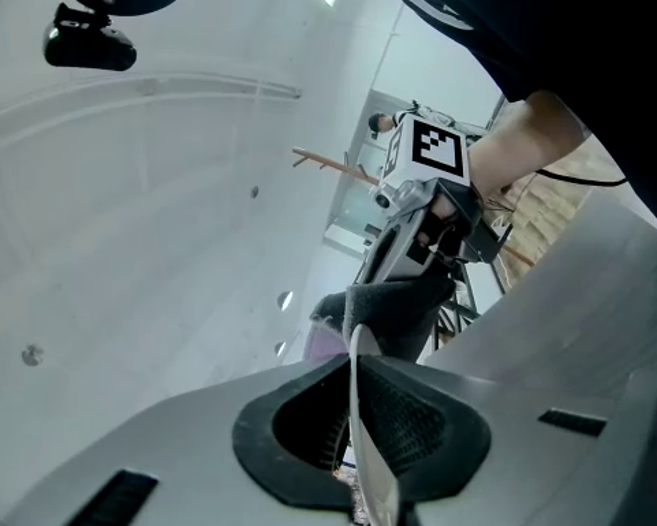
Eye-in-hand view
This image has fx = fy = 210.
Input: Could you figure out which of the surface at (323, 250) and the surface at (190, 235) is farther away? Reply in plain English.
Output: It's the surface at (323, 250).
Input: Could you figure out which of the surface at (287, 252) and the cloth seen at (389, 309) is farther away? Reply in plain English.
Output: It's the surface at (287, 252).
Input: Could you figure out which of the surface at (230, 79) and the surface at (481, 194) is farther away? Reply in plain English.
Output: It's the surface at (230, 79).
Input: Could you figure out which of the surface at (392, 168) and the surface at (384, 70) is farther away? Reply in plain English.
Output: It's the surface at (384, 70).
